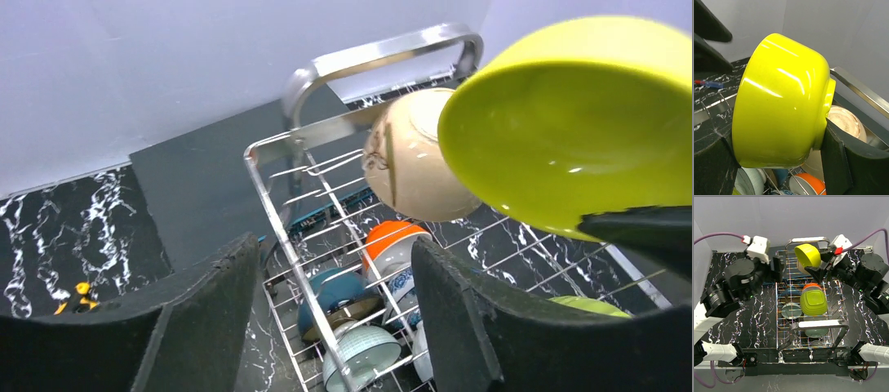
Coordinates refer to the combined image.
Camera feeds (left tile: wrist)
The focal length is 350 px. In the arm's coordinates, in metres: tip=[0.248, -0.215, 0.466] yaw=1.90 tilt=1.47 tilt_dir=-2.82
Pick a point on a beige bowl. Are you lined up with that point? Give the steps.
Beige bowl: pixel (408, 167)
Spot straight below the gripper: (323, 305)
Error right in the picture ≈ 0.059 m
Error up in the picture ≈ 0.099 m
Picture right, in the arm's axes = (cos(yaw), sin(yaw)) = (cos(1.90), sin(1.90)) = (-0.323, 0.946)
Picture up, in the arm's axes = (-sin(yaw), cos(yaw)) = (-0.946, -0.323)
Move = error right * picture right + error up * picture up = 0.059 * (-0.323, 0.946) + 0.099 * (-0.946, -0.323) = (-0.113, 0.024) m
Target = tip + move = (0.248, -0.215) + (-0.113, 0.024) = (0.135, -0.191) m
Length of the move = sqrt((-0.113)^2 + 0.024^2) = 0.116 m
Lined up (within 0.02 m)? 0.116 >= 0.02, so no
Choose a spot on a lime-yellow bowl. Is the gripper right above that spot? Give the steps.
Lime-yellow bowl: pixel (571, 123)
Spot straight below the gripper: (323, 305)
Error right in the picture ≈ 0.119 m
Error up in the picture ≈ 0.063 m
Picture right, in the arm's axes = (cos(yaw), sin(yaw)) = (cos(1.90), sin(1.90)) = (-0.323, 0.946)
Picture up, in the arm's axes = (-sin(yaw), cos(yaw)) = (-0.946, -0.323)
Move = error right * picture right + error up * picture up = 0.119 * (-0.323, 0.946) + 0.063 * (-0.946, -0.323) = (-0.098, 0.092) m
Target = tip + move = (0.248, -0.215) + (-0.098, 0.092) = (0.150, -0.123) m
Length of the move = sqrt((-0.098)^2 + 0.092^2) = 0.134 m
Lined up (within 0.02 m)? 0.134 >= 0.02, so no
